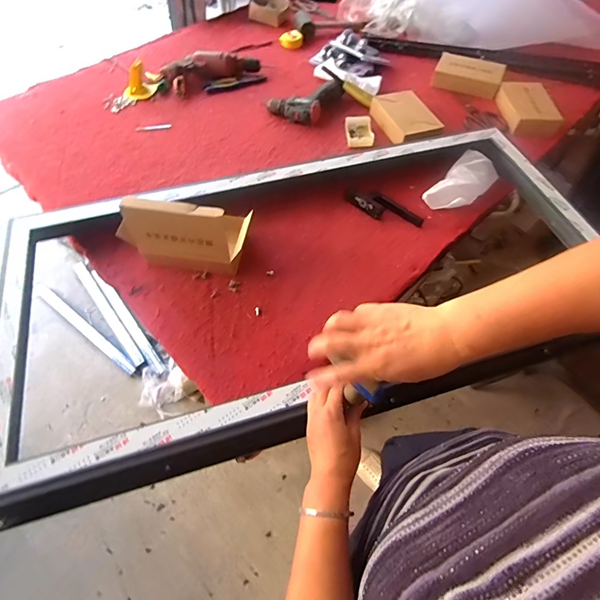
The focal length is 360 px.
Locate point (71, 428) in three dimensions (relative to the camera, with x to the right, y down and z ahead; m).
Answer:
(-0.842, 0.472, 1.301)

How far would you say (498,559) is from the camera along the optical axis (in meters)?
0.208

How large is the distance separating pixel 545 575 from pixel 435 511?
0.254 ft

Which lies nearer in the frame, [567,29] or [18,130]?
[18,130]

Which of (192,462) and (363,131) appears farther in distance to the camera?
(363,131)

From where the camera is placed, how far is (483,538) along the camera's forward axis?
0.222 meters

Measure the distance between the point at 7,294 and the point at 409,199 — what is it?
838 mm

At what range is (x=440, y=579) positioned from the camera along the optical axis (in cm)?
21.6

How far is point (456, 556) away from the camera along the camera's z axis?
0.727ft

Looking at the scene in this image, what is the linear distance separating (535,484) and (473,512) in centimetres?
4.2

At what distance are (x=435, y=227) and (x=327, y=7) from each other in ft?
3.849

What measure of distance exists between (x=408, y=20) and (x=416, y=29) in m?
0.045

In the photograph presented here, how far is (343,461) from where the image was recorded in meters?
0.438

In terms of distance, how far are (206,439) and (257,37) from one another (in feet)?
4.341

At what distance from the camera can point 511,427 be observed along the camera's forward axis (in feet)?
4.419

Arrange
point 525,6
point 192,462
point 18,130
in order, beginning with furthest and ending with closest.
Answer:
1. point 525,6
2. point 18,130
3. point 192,462

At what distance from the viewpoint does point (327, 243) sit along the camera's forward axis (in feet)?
2.530

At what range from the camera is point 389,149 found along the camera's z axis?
2.732ft

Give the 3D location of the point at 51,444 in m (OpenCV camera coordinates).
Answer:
(-0.892, 0.518, 1.266)

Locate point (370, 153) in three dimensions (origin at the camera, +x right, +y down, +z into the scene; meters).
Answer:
(0.161, -0.336, 0.824)

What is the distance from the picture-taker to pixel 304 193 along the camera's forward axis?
788mm

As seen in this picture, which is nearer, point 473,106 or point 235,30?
point 473,106

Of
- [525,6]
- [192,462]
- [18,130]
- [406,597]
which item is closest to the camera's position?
[406,597]
